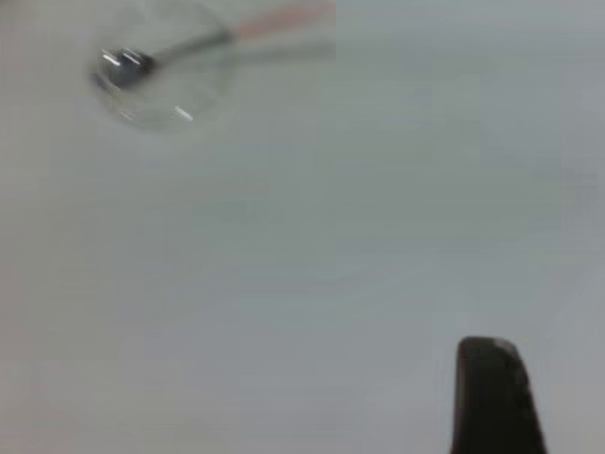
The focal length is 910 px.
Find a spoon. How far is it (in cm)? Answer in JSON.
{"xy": [124, 69], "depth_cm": 55.5}
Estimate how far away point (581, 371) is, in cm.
46.0
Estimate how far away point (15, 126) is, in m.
0.546
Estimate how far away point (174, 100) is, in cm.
54.6
